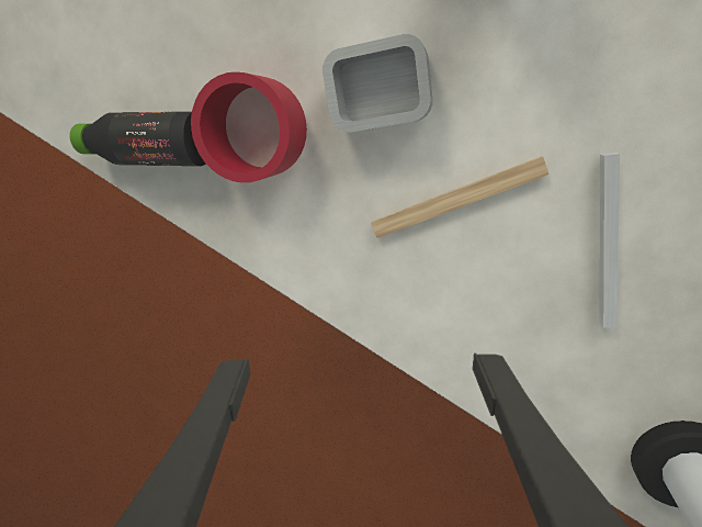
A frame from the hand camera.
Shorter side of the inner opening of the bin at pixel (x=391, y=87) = 4.9 centimeters
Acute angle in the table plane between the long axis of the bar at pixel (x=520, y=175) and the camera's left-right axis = 24 degrees
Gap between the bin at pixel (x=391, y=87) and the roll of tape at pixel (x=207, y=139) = 3.4 centimeters
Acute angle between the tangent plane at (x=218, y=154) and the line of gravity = 0 degrees
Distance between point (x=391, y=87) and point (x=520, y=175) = 13.7 centimeters
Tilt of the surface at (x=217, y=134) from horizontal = 90 degrees
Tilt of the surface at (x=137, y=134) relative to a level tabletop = 12 degrees
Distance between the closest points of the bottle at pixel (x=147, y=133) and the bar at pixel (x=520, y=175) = 17.4 centimeters
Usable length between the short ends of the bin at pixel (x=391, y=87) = 6.8 centimeters
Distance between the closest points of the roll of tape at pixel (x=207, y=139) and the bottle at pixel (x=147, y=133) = 0.7 centimeters
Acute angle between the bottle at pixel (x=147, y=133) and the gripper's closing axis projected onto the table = 1 degree
